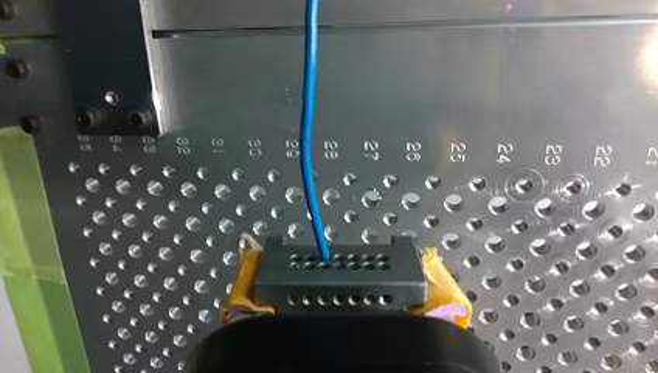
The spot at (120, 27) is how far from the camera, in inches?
8.9 inches

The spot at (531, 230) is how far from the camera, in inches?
8.6 inches

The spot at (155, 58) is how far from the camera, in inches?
9.1 inches

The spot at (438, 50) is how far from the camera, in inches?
7.9 inches

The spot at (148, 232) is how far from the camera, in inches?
10.6 inches

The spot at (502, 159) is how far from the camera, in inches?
8.3 inches

